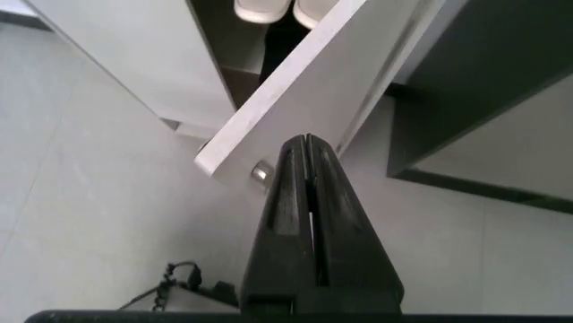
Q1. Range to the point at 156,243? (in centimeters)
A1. The point at 156,243 sits about 103.7 cm away.

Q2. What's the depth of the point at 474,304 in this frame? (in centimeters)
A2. Somewhere near 92.7 cm.

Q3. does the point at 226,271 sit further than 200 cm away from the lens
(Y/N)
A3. N

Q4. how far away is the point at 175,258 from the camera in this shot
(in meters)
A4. The point at 175,258 sits about 1.021 m away.

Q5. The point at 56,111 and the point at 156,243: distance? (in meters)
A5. Somewhere around 0.693 m.

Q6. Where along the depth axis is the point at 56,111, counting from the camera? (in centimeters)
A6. Around 117.6 cm.

